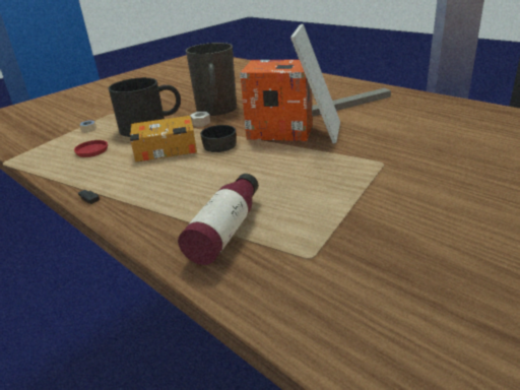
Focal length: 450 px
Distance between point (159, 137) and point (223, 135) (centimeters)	12
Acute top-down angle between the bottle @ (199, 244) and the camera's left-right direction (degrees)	69
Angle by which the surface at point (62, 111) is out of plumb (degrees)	90
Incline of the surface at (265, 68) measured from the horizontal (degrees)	1
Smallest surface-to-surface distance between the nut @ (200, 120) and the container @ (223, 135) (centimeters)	7
